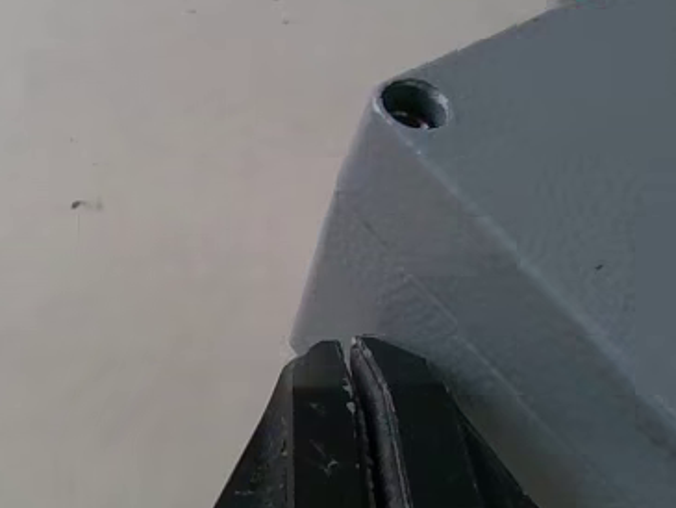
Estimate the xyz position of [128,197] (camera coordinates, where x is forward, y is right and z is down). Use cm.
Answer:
(13.8, -4.0, -1.1)

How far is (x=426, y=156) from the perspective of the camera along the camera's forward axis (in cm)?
8.0

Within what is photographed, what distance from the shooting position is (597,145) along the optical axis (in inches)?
3.45

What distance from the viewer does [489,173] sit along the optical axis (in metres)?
0.081

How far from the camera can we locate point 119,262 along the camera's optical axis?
130mm

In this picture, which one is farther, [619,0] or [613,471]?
[619,0]

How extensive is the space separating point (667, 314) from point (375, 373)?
3.2 cm

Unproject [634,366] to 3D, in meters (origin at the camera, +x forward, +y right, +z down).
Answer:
(0.071, 0.028, 0.011)

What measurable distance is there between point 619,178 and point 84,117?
105 mm

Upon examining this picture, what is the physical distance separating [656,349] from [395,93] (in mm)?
38

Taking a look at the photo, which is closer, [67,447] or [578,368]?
[578,368]

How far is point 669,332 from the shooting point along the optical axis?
0.075 metres

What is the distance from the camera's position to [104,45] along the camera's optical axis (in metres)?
0.159

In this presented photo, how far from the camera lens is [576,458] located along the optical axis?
80 mm

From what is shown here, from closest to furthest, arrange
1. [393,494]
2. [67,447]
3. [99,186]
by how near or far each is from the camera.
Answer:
[393,494] → [67,447] → [99,186]

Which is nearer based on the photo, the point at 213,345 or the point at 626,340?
the point at 626,340

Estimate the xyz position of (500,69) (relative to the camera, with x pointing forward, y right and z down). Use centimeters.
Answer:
(8.9, 1.9, -2.2)

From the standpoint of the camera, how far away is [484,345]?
83mm

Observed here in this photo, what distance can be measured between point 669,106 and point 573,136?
1.7cm

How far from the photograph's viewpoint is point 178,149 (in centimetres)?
14.8

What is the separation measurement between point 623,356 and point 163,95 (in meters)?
0.114

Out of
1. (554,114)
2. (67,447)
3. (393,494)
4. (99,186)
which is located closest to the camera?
(393,494)
